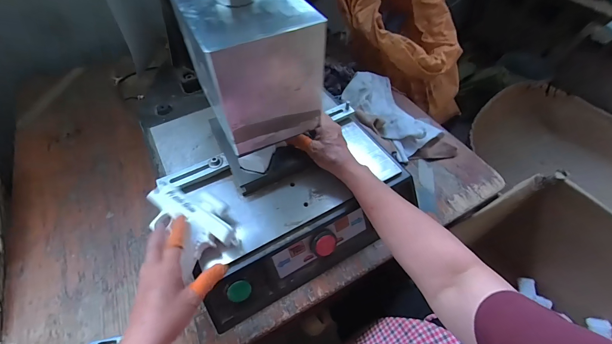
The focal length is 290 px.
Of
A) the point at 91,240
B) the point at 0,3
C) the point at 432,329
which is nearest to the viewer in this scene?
the point at 432,329

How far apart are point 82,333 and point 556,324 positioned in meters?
0.589

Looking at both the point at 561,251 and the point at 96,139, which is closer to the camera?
the point at 96,139

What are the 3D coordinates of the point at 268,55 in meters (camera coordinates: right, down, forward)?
(-0.039, -0.123, 0.308)

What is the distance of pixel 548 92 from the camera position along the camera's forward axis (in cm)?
129.6

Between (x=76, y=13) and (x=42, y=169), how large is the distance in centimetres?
53.9

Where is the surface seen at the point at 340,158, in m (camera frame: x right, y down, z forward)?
(0.052, -0.021, 0.443)

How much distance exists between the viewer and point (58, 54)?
0.888 metres

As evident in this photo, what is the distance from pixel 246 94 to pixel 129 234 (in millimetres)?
379

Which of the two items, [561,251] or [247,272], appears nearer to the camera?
[247,272]

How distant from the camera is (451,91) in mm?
905

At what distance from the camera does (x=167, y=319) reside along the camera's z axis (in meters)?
0.311

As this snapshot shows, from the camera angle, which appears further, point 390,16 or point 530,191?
point 390,16

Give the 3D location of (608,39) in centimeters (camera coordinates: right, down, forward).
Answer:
(114.0, -50.0, 109.6)

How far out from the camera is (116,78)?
30.78 inches

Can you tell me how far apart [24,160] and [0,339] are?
366mm

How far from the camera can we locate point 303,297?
0.462 metres

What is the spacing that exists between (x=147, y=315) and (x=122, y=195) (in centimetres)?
35.7

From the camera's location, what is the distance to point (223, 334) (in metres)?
0.431

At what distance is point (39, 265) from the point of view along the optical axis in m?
0.493

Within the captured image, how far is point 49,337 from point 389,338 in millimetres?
533

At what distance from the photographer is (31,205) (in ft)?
1.836

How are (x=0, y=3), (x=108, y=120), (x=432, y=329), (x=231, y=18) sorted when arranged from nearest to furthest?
(x=231, y=18) → (x=432, y=329) → (x=108, y=120) → (x=0, y=3)
